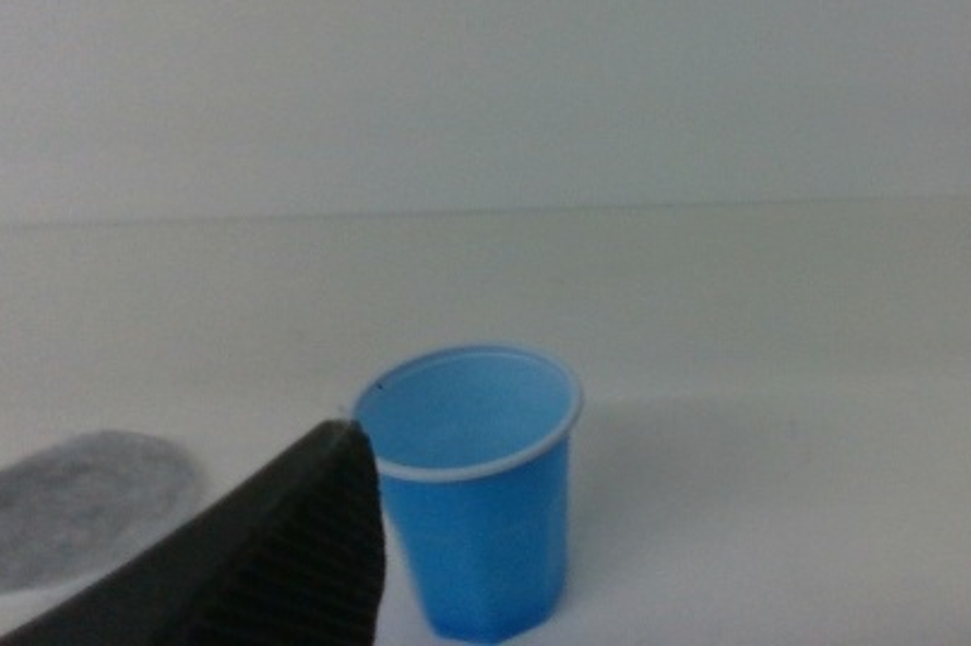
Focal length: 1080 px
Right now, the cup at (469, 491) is 8 inches from the gripper tips.
